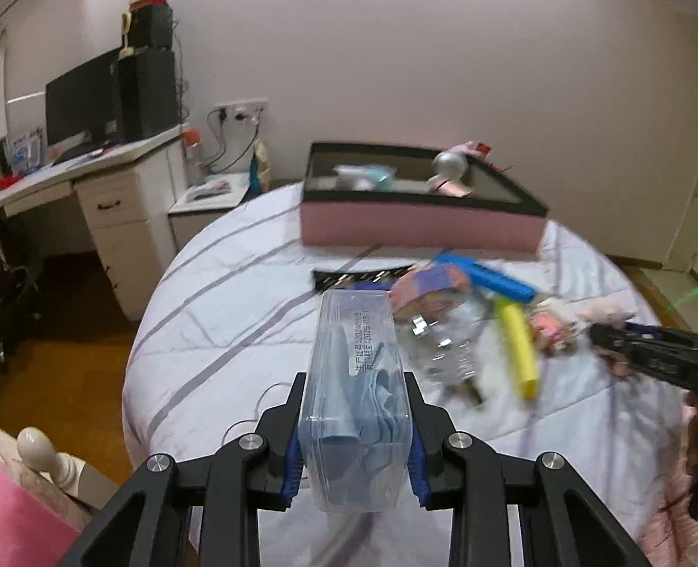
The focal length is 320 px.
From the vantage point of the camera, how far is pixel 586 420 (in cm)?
15.0

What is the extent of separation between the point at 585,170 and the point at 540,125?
0.473m

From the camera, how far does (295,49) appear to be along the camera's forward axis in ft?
3.427

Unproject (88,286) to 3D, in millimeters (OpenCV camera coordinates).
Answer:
(-1473, -7, 1328)

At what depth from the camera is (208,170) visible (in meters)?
1.305

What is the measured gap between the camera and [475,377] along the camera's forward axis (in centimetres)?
17.1

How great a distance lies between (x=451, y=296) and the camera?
0.191 metres

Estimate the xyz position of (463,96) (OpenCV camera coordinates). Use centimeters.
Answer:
(52.9, -88.1, 120.9)

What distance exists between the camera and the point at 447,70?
113.5 centimetres

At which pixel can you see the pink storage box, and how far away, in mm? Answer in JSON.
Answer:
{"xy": [423, 230], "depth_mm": 309}

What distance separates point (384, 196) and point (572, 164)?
71.31 inches

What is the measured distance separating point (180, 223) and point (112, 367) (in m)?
0.642

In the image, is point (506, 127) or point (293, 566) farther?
point (506, 127)

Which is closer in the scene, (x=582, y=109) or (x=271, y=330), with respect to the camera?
(x=271, y=330)

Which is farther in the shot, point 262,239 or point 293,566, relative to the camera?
point 262,239

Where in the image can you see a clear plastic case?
(354, 373)

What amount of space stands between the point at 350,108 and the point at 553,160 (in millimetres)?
1153

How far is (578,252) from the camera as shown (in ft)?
1.117

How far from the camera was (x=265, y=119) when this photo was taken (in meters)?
1.226
